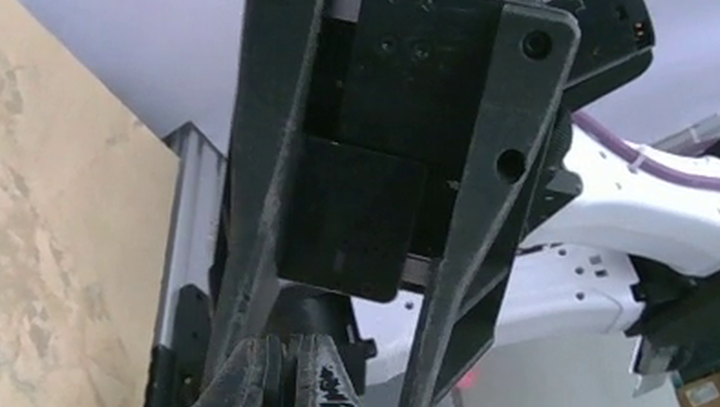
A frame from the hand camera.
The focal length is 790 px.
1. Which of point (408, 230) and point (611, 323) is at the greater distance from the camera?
point (611, 323)
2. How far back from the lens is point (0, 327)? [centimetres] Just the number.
46.0
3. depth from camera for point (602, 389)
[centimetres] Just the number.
279.3
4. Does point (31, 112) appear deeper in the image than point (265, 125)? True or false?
true
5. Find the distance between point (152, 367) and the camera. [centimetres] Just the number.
57.0
